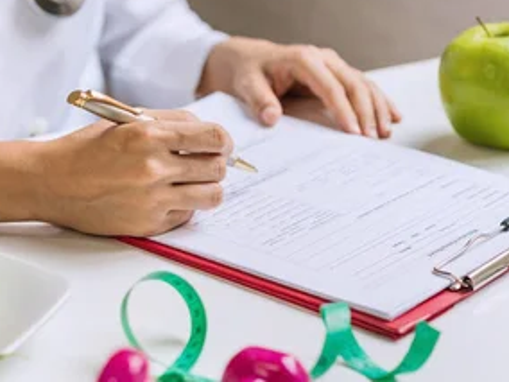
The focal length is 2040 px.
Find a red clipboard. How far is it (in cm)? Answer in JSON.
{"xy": [364, 318], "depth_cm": 109.5}
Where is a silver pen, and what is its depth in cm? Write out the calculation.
Position in the image: (128, 115)
Opposite edges: (70, 94), (257, 169)
Size in the image = sqrt((257 - 70)^2 + (169 - 94)^2) = 201 px
Real size ≈ 11.9 cm
Depth = focal length * real size / size in the image = 2040 * 11.9 / 201 = 120.8 cm
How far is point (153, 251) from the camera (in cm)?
118.3
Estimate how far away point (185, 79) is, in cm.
151.7
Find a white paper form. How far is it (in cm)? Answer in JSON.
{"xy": [348, 214], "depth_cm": 120.6}
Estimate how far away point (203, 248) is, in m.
1.172
